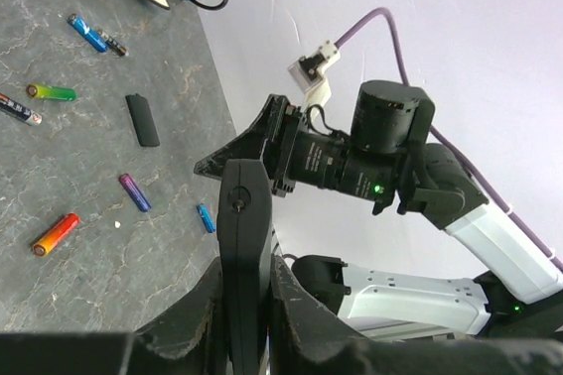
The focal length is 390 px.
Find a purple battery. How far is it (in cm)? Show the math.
Location: (125, 179)
Endpoints: (122, 175), (148, 211)
Size in the image = √((148 - 122)² + (211 - 175)²) = 44 px
Real size ≈ 4.3 cm
Depth = focal length × real size / size in the image = 390 × 4.3 / 44 = 38.1 cm
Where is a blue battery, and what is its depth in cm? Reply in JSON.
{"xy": [74, 20], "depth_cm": 35.1}
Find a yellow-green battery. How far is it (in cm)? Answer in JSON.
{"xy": [40, 91], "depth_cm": 28.7}
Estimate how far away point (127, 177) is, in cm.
37.1
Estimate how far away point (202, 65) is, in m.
0.677
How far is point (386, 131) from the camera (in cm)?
36.4
